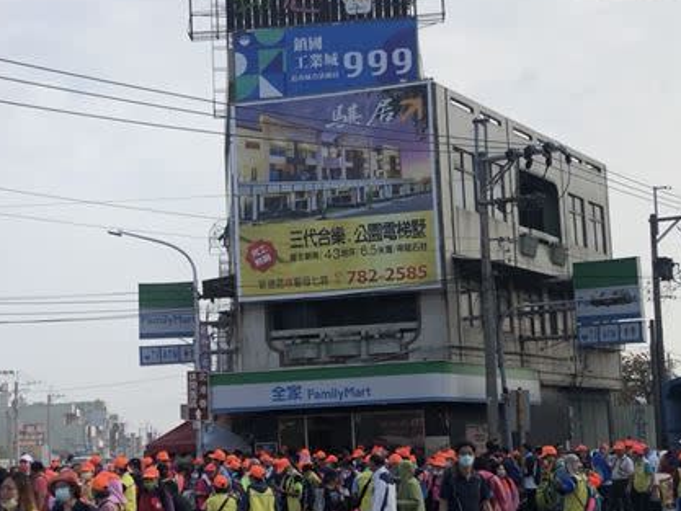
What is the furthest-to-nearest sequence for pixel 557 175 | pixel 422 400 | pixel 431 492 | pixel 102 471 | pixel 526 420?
1. pixel 557 175
2. pixel 422 400
3. pixel 526 420
4. pixel 431 492
5. pixel 102 471

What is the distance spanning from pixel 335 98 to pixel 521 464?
20366 millimetres

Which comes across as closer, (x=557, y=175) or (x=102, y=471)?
(x=102, y=471)

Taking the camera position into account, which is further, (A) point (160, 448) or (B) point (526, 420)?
(A) point (160, 448)

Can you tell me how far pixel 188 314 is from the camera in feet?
154

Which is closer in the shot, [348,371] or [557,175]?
[348,371]

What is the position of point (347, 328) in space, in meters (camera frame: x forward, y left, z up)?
(44.25, -0.22, -2.48)

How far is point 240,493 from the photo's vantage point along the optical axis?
852 inches

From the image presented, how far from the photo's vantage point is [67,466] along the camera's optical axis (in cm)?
1995

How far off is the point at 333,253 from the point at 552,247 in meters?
11.7

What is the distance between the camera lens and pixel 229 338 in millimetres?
50975

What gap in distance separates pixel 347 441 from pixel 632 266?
12.6 m

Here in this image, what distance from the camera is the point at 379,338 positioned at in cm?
4404

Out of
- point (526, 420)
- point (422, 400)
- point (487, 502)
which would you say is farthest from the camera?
point (422, 400)

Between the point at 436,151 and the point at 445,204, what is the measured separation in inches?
72.0

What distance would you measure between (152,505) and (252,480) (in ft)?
11.1

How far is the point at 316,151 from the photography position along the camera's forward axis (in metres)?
44.4

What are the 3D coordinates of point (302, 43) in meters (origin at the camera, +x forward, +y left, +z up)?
(50.79, 1.46, 8.25)

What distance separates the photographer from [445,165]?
43990mm

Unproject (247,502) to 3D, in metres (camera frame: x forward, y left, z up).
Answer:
(19.57, 1.40, -3.70)

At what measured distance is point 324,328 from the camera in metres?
44.5

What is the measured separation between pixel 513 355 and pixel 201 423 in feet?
56.6

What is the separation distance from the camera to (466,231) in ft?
147
